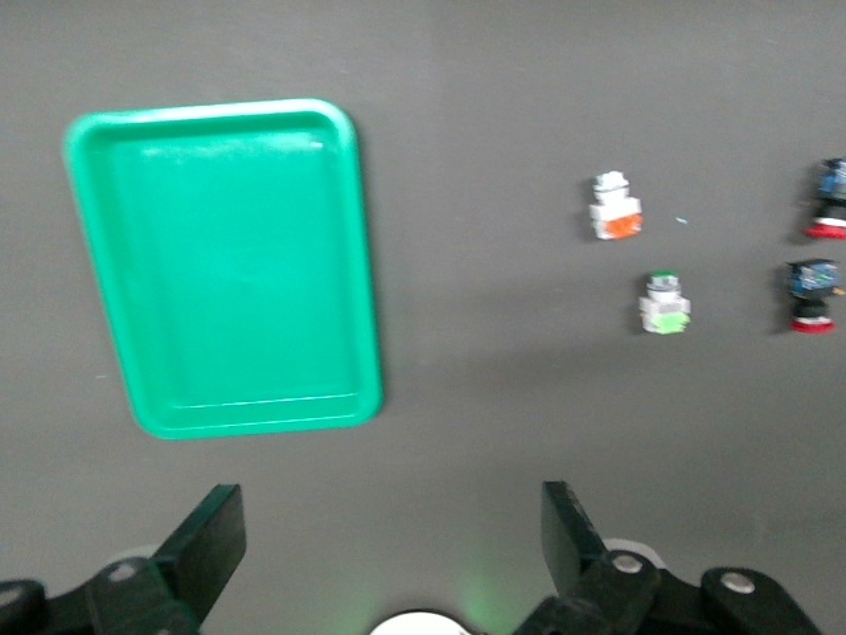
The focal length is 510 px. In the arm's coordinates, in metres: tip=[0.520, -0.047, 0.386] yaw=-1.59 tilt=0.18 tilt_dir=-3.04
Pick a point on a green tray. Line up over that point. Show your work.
Green tray: at (225, 263)
Spot straight below the gripper: (409, 285)
Gap right in the picture ≈ -0.190 m
Gap up in the picture ≈ 0.028 m
Picture right, in the arm's axes = (cos(yaw), sin(yaw)) = (cos(-1.59), sin(-1.59)) = (-0.019, -1.000)
Picture up, in the arm's axes = (-sin(yaw), cos(yaw)) = (1.000, -0.019)
Move = gap right * picture right + gap up * picture up = -0.190 * (-0.019, -1.000) + 0.028 * (1.000, -0.019) = (0.032, 0.189) m
Goal = tip + move = (0.520, -0.047) + (0.032, 0.189) = (0.552, 0.142) m
Distance to move = sqrt(0.032^2 + 0.189^2) = 0.192 m
Lined up already (within 0.02 m)? 0.192 >= 0.02, so no
